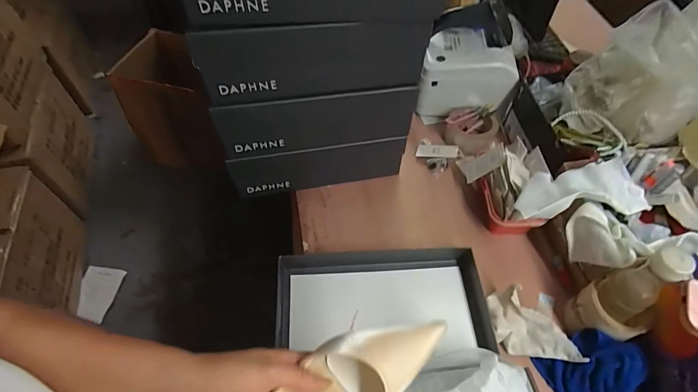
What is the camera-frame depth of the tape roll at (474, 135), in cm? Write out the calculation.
Edges: (443, 132), (498, 132)
Actual size across the view ≈ 11.2 cm
Size in pixels = 498 − 443 = 55 px
Focal length ≈ 380 px
Depth = focal length × actual size ÷ size in pixels = 380 × 11.2 ÷ 55 = 77.4 cm
